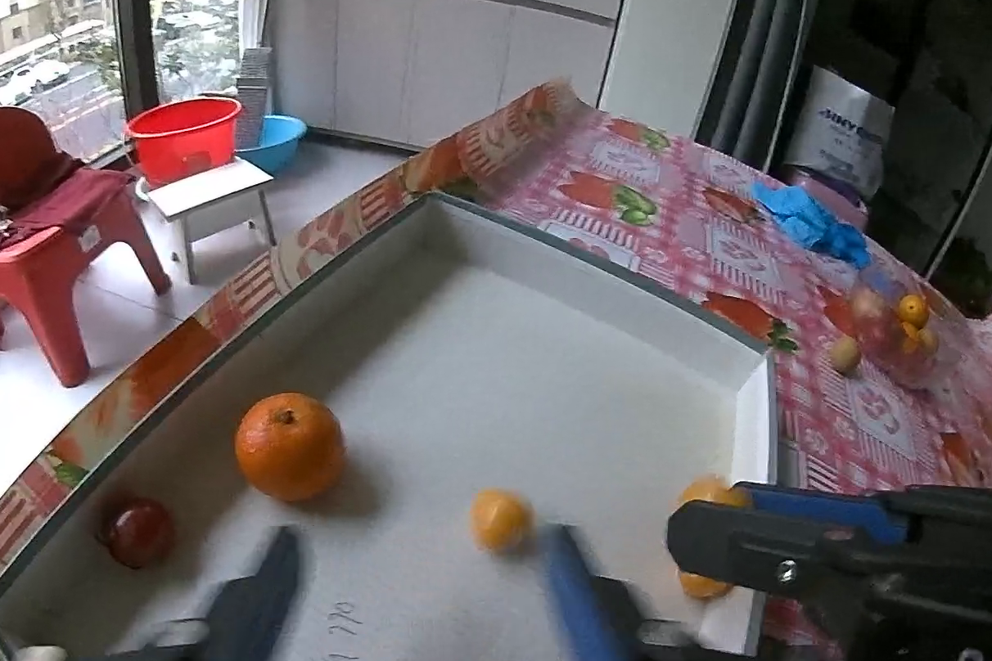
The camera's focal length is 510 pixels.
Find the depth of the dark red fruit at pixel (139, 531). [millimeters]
Looks like 142 mm.
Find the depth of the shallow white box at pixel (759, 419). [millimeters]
Looks like 200 mm.
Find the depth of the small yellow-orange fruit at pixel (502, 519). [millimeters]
Looks like 165 mm.
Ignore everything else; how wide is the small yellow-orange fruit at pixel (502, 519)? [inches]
It's about 0.9 in across.
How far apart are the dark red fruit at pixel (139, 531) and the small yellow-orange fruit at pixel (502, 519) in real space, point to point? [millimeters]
The distance is about 121 mm.
